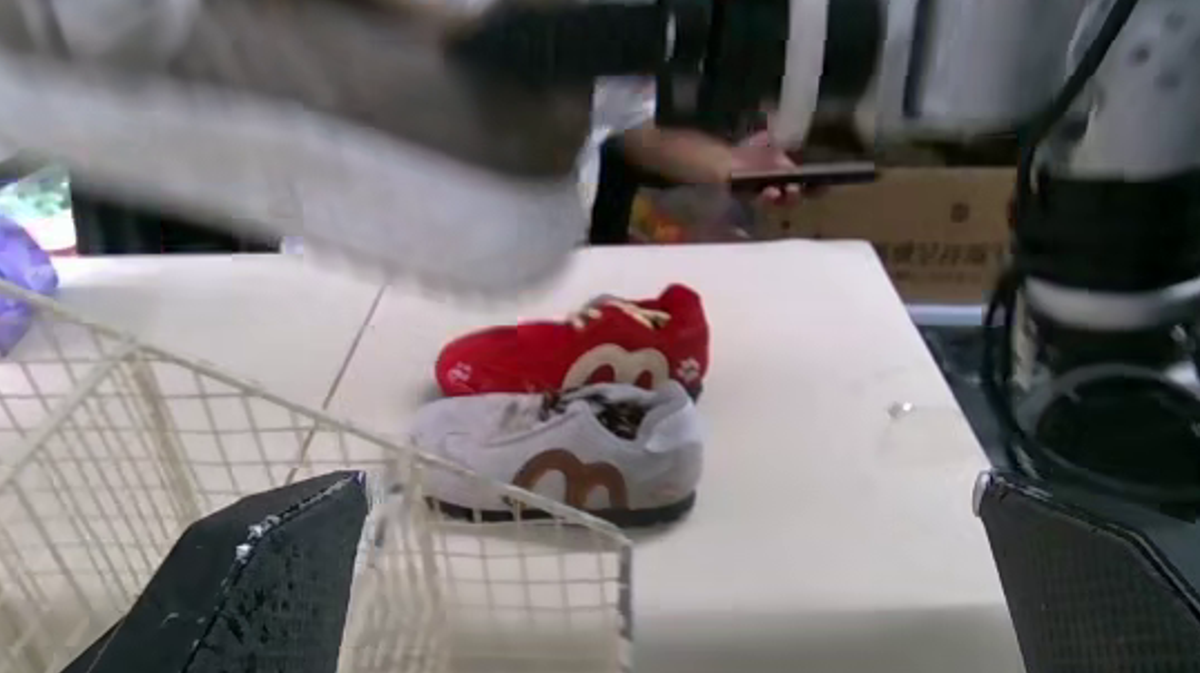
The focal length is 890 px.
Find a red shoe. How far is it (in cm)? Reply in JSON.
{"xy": [650, 342], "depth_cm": 47.8}
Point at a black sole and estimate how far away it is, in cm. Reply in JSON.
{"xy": [661, 515], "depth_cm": 40.9}
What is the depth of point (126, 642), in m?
0.063
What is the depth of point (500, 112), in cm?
24.5
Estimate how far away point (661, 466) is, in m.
0.397
